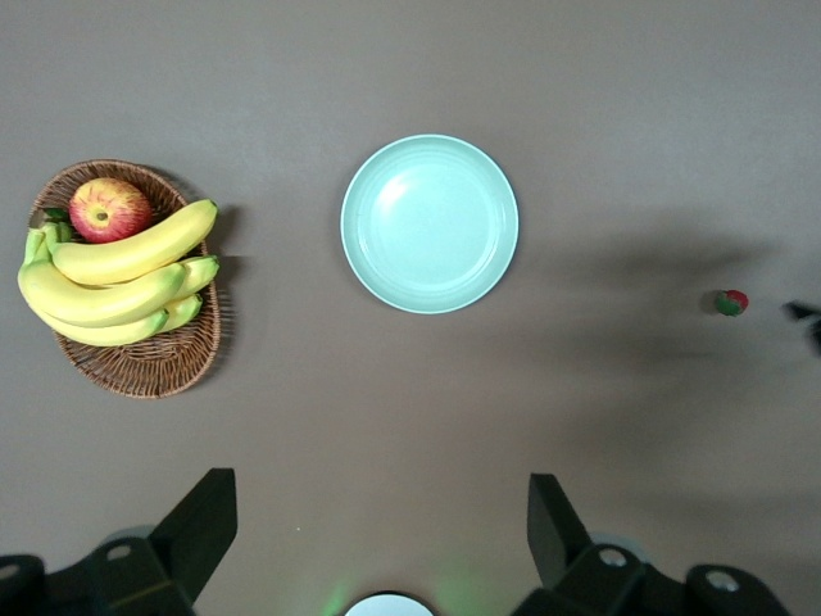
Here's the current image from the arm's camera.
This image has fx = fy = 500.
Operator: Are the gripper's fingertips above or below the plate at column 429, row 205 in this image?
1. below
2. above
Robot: 1.
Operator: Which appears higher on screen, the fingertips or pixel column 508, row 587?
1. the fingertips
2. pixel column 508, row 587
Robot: 1.
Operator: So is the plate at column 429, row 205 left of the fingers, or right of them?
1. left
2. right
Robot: 2.
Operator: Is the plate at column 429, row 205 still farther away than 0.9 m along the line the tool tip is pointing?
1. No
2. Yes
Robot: 1.
